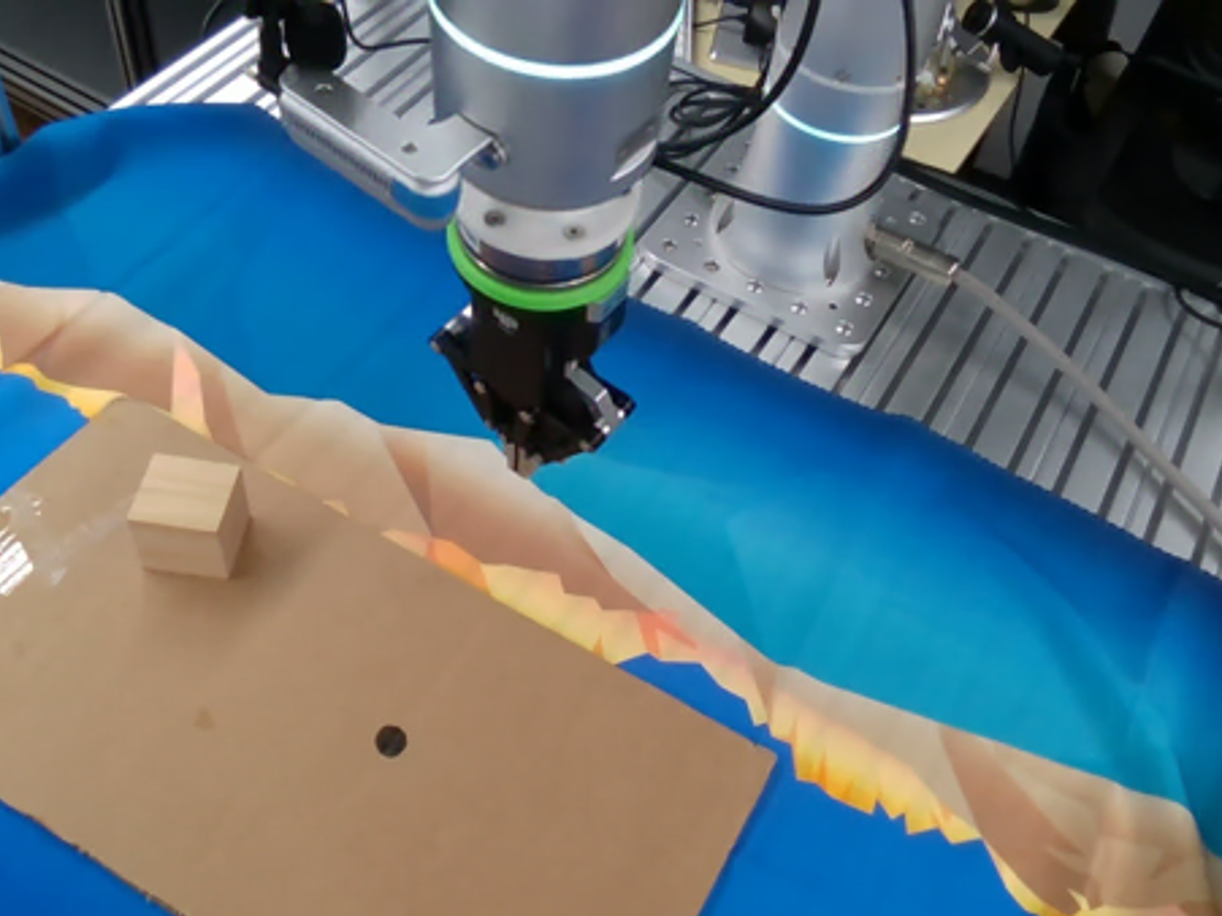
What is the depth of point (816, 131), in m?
1.02
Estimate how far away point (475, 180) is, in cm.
51.3
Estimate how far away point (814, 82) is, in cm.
98.8
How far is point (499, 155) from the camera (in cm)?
49.4
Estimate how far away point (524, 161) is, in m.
0.49
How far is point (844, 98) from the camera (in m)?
0.99
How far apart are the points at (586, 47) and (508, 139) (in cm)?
5.5
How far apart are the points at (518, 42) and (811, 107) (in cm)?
61.0
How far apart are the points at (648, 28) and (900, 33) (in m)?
0.56
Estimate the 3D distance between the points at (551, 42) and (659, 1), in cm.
4.4
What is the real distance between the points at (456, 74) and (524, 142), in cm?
3.6
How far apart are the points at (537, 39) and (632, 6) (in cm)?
3.6
